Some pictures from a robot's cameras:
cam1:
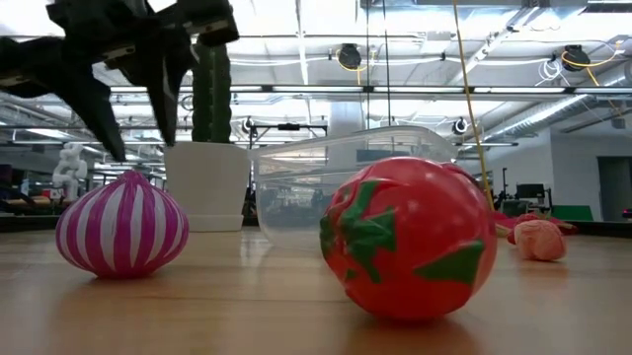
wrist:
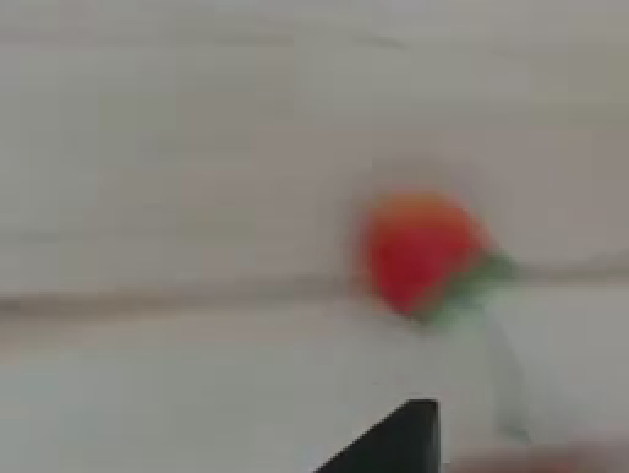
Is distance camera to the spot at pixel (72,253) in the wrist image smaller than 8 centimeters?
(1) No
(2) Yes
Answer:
(1)
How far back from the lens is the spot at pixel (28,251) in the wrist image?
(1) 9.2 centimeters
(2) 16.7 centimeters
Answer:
(2)
